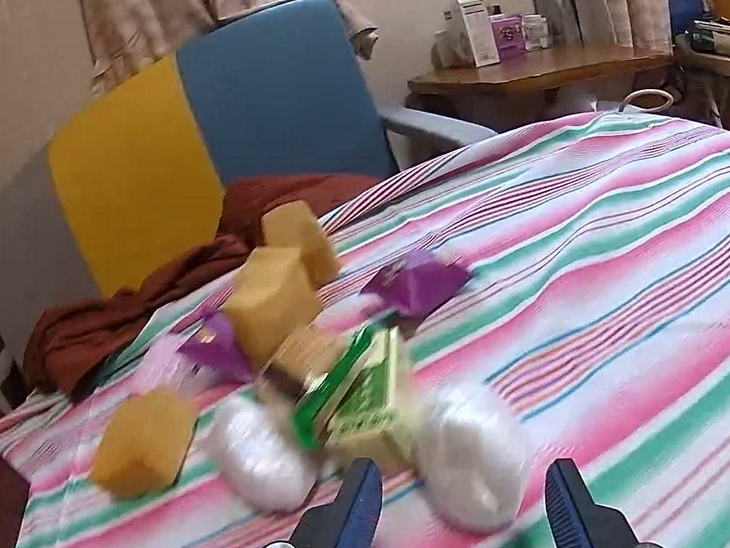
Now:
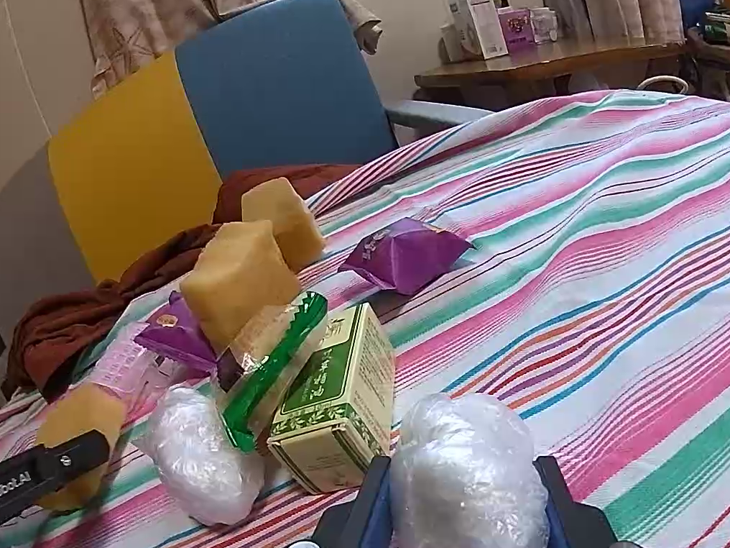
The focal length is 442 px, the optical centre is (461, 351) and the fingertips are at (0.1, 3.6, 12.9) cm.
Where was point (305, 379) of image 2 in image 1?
[353, 392]
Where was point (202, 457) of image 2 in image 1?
[269, 455]
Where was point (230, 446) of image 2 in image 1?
[294, 446]
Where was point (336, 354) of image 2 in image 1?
[378, 373]
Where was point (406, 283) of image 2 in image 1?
[421, 309]
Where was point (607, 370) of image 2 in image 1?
[585, 387]
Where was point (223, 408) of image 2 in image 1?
[292, 416]
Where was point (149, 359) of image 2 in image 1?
[187, 369]
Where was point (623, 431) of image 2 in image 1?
[595, 436]
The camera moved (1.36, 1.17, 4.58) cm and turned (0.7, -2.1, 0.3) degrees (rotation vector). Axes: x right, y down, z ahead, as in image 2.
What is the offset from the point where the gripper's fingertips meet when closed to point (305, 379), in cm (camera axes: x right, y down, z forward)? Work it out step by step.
Match in image 1: (353, 392)
Lens distortion: small
Corrected for the turn = (353, 392) rotated by (-0.7, 2.1, -0.3) degrees = (370, 398)
Shift in x = 370 - 305 = 65 px
Pixels from centre = 370 - 461 = -91 px
Depth = (focal length * move right - pixels from centre * move ahead) / shift = (442 * 1.36 - (-91) * 4.58) / 65 = (601.12 - (-416.78)) / 65 = 1017.9 / 65 = 15.7 cm
Right of the camera ≈ -5.8 cm
Down from the camera ≈ 1.0 cm
From the fingertips = (right, down, depth) - fingertips = (-5.8, 1.0, 15.7) - (0.1, 3.6, 12.9) = (-5.9, -2.6, 2.8) cm
Between the fingers? no
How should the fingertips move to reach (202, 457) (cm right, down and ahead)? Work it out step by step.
Match in image 1: (269, 455)
Lens distortion: too large to triangulate
Depth by eye ≈ 13.4 cm
Right of the camera ≈ -9.2 cm
Down from the camera ≈ 3.7 cm
From the fingertips = (right, down, depth) - fingertips = (-9.2, 3.7, 13.4) - (0.1, 3.6, 12.9) = (-9.3, 0.1, 0.5) cm
Between the fingers? no
